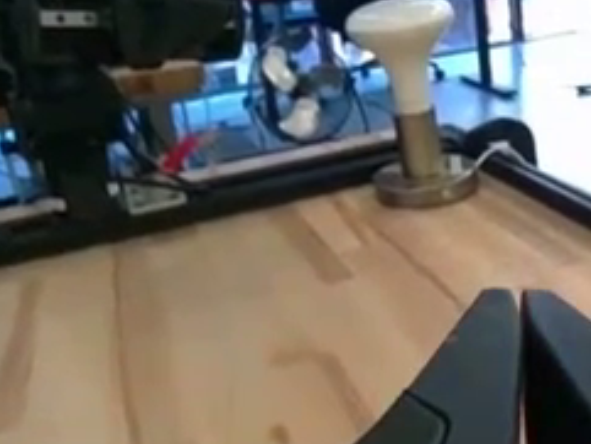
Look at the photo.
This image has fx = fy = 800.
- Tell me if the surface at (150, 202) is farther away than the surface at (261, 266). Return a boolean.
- True
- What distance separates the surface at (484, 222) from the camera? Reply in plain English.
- 0.650 metres, roughly.
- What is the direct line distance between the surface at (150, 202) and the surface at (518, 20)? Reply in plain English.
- Close to 4.361 metres.
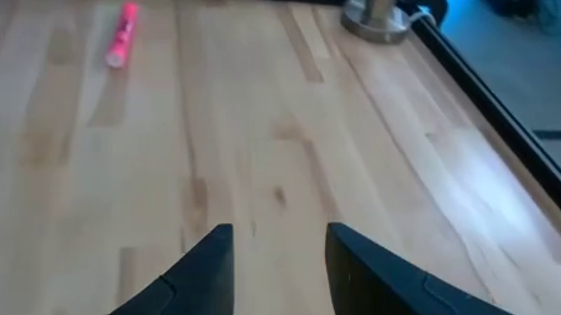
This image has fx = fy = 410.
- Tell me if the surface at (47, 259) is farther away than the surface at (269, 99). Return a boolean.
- False
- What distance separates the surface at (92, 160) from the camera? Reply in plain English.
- 0.325 metres, roughly.
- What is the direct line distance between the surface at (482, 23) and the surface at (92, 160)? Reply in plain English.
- Close to 3.366 metres.
